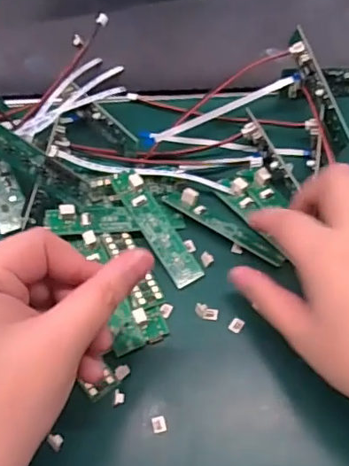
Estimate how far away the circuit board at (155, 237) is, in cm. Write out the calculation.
Opposite edges: (122, 173), (192, 283)
Real size ≈ 7.9 cm
Size in the image = √((192 - 122)² + (283 - 173)²) = 130 px
Focal length ≈ 540 px
Depth = focal length · real size / size in the image = 540 · 7.9 / 130 = 32.8 cm
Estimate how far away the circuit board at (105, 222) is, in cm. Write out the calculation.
Opposite edges: (43, 219), (183, 219)
Real size ≈ 8.5 cm
Size in the image = 183 - 43 = 140 px
Depth = focal length · real size / size in the image = 540 · 8.5 / 140 = 32.8 cm
